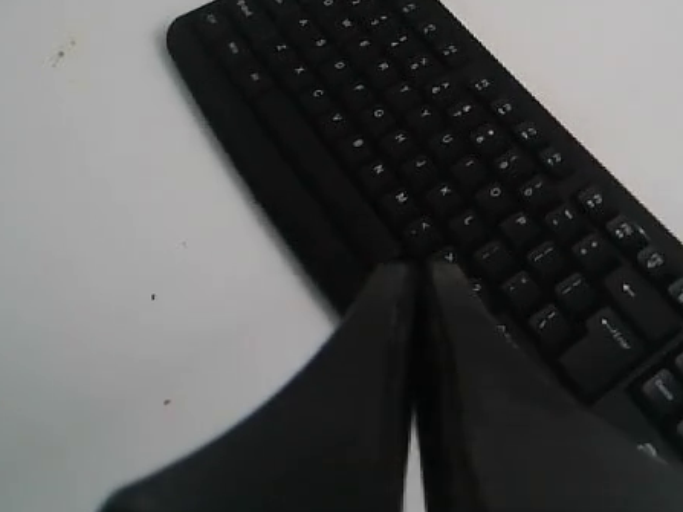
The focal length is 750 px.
[INFO] depth to the keyboard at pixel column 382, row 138 (inches): 14.8
[INFO] the keyboard offset from gripper (L/R) (inches): 0.4 left
